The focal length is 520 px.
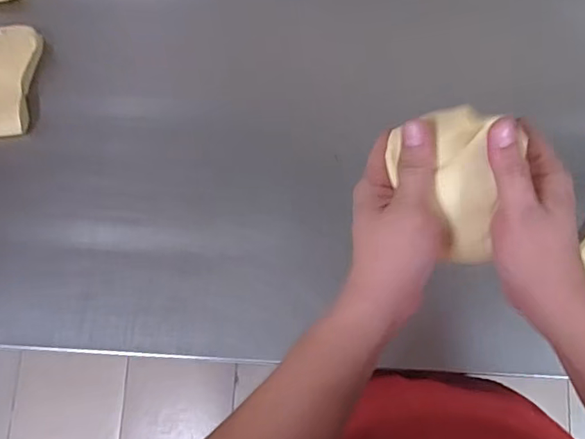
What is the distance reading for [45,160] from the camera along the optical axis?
2.259 ft

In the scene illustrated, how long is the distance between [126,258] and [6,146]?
0.215 meters

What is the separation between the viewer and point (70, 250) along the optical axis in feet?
2.174

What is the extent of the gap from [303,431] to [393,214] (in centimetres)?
15.4

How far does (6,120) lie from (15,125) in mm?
18

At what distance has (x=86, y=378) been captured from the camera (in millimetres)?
1419

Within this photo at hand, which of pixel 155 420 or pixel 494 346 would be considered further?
pixel 155 420

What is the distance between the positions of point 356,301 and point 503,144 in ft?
0.451

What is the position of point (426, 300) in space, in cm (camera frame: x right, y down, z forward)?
(16.5, 10.1, 60.6)

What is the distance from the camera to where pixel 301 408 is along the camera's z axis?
32.0cm

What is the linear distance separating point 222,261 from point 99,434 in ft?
3.375

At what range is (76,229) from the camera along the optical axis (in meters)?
0.668

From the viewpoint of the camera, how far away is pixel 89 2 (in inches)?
32.21

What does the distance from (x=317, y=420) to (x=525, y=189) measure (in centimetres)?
19.6

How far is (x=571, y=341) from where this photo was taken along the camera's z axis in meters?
0.314

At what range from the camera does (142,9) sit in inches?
33.68

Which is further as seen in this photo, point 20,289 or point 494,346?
point 20,289

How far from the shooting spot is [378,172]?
0.375 m

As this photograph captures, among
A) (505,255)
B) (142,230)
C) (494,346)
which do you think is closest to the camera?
(505,255)

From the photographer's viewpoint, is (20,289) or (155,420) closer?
(20,289)

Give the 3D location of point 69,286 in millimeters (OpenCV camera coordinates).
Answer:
(-267, 87, 649)

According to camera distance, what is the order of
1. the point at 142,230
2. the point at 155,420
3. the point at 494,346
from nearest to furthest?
the point at 494,346 < the point at 142,230 < the point at 155,420

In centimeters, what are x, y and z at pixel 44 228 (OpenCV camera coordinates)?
(-30.3, 1.7, 67.2)
